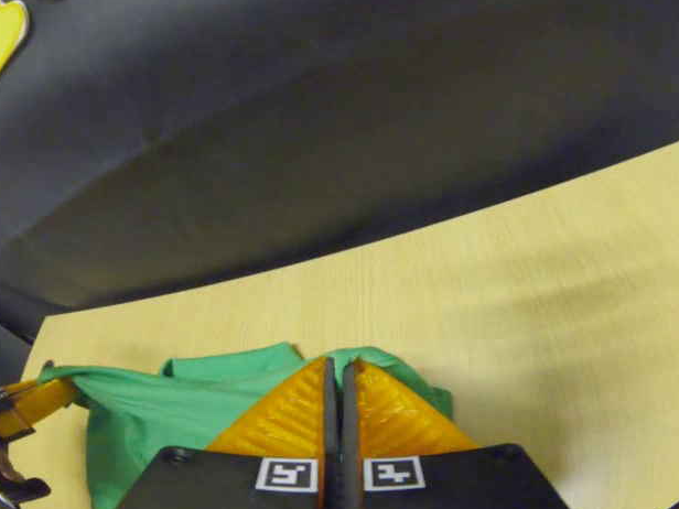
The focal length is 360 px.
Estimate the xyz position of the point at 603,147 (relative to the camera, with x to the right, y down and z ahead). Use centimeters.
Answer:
(25.5, -10.7, 25.5)

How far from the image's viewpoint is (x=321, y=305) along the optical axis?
0.997 feet

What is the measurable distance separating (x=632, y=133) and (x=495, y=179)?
164 millimetres

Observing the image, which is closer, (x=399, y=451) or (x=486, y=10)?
(x=399, y=451)

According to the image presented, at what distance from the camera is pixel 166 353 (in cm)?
33.9

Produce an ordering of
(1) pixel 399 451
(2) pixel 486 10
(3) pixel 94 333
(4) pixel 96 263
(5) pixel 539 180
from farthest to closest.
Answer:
(3) pixel 94 333
(4) pixel 96 263
(5) pixel 539 180
(2) pixel 486 10
(1) pixel 399 451

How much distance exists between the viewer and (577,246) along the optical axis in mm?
230

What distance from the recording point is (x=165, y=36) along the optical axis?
16.9cm

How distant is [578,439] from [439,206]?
0.823 feet

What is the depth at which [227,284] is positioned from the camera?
0.375 meters

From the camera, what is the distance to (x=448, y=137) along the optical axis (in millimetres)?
249

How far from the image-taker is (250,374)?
10.52 inches

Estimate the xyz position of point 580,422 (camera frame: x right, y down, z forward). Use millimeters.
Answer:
(141, 120, 151)

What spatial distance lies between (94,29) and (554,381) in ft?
1.351

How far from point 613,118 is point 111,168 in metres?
0.455

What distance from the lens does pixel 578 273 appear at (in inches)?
8.52

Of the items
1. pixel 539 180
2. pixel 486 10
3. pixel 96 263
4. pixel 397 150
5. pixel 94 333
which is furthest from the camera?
pixel 94 333

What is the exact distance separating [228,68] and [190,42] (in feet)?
0.116

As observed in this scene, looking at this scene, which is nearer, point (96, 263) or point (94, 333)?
point (96, 263)

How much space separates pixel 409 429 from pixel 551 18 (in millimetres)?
277

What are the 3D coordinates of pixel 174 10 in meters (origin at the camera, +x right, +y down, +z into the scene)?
(-0.107, -0.172, 0.155)

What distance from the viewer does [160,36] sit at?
6.64 inches

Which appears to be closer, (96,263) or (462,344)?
(462,344)
